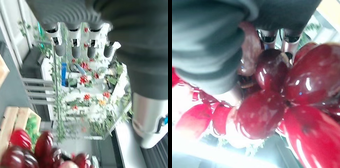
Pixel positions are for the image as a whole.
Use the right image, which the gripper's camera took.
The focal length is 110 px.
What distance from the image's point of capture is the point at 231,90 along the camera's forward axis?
7.8 centimetres

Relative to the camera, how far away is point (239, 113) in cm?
8.0

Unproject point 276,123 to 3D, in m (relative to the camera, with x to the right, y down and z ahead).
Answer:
(0.014, 0.027, 0.076)

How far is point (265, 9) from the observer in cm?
6.4

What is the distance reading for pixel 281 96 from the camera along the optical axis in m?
0.080

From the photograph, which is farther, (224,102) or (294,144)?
(224,102)

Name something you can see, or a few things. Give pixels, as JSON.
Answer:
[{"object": "glossy grapes", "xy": [284, 102]}]

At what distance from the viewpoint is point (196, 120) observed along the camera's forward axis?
10.6 centimetres

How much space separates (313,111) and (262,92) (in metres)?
0.034

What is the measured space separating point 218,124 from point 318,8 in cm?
43.1

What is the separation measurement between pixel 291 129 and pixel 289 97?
21mm

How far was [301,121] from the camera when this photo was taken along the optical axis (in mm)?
66

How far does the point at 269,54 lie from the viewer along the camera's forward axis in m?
0.083

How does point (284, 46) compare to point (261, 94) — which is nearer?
point (261, 94)

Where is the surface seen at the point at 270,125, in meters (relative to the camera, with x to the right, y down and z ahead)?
(0.009, 0.028, 0.073)

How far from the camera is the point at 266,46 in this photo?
0.135 m

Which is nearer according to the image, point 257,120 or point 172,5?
point 172,5
